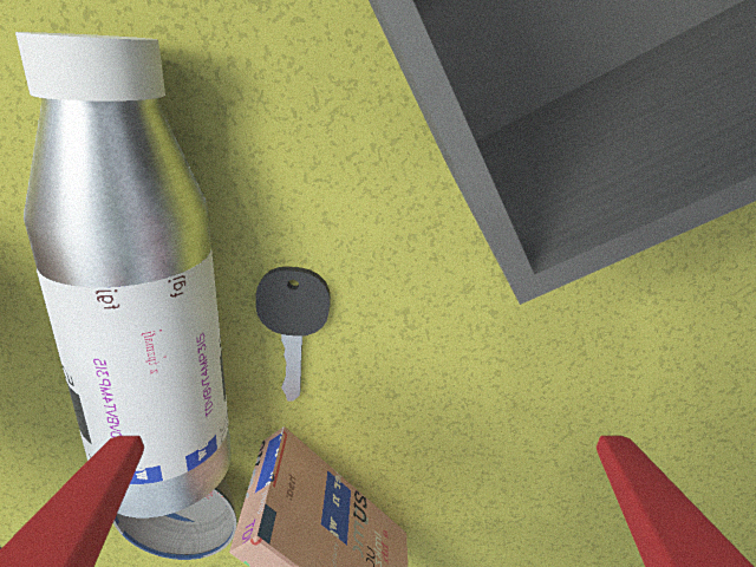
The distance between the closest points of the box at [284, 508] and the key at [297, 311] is 0.015 m.
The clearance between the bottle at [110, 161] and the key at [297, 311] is 0.014 m.
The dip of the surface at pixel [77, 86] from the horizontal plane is 11 deg.
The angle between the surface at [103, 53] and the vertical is 56 deg.
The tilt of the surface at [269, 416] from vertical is 90 deg.
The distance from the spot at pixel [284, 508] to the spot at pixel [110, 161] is 0.124 m.
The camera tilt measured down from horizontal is 64 deg.
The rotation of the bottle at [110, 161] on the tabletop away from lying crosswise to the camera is 87 deg.
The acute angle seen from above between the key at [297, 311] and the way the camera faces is 5 deg.
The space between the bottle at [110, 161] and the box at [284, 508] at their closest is 0.011 m.
